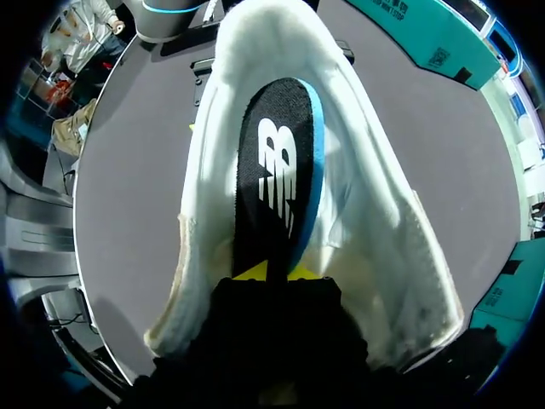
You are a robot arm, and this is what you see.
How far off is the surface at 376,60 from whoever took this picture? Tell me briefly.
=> Roughly 170 millimetres.
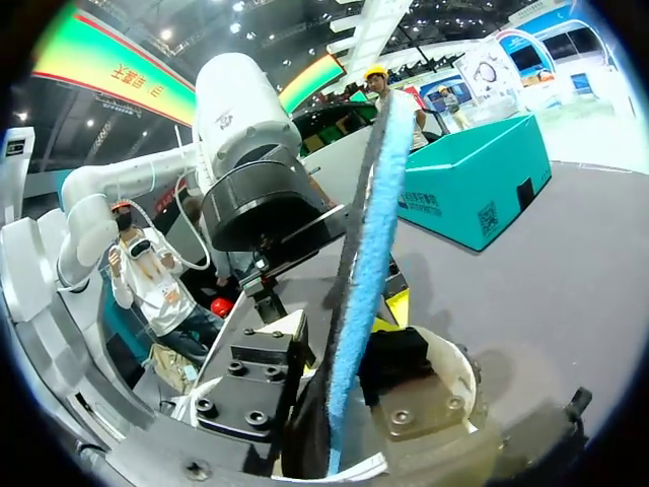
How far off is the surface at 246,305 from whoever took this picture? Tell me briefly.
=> Roughly 650 millimetres.
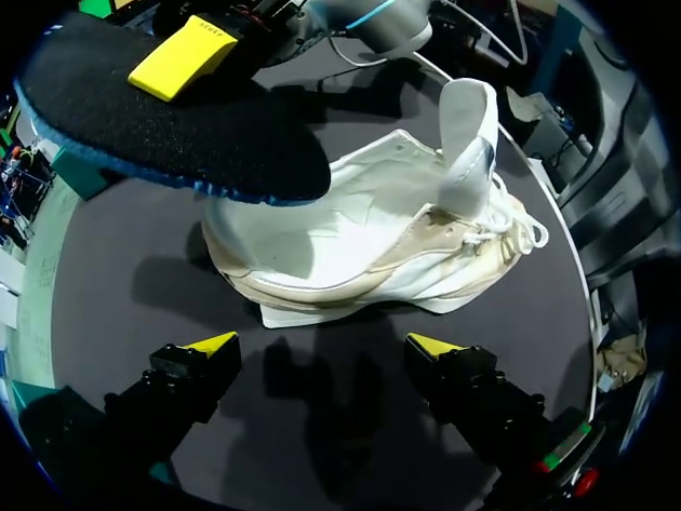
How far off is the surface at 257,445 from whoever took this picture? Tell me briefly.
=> Roughly 139 millimetres.
